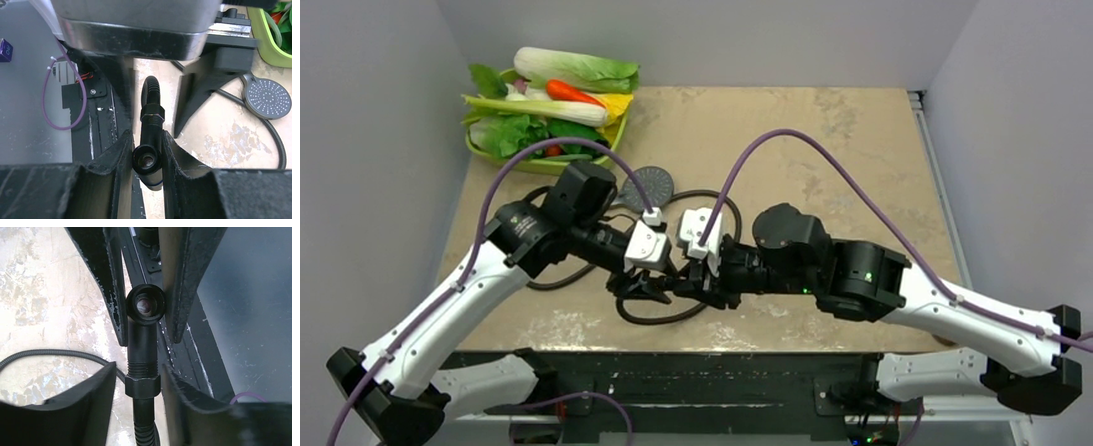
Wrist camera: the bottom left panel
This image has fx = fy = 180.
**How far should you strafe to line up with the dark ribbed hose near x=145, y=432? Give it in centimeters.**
right 0.5

